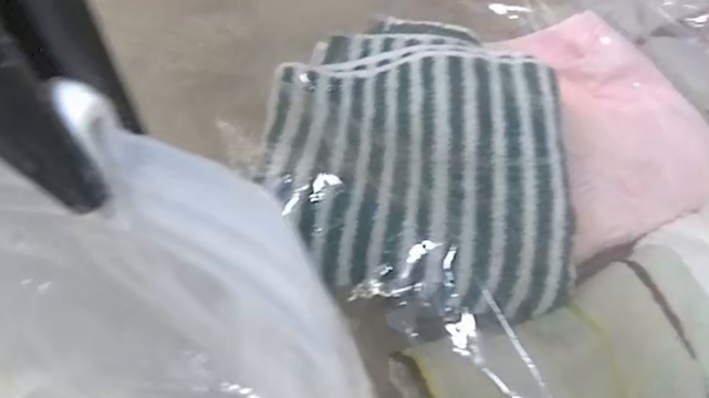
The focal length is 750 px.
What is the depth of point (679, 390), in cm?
42.1
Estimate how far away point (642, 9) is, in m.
0.648
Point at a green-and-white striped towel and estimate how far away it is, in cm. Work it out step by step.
Pixel: (413, 169)
Opposite edges: (265, 167), (565, 177)
Apparent size = √((565 - 265)² + (177 - 167)²) = 300 px
Physical size ≈ 17.5 cm
Depth = focal length × physical size / apparent size = 750 × 17.5 / 300 = 43.8 cm
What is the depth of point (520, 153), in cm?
43.1
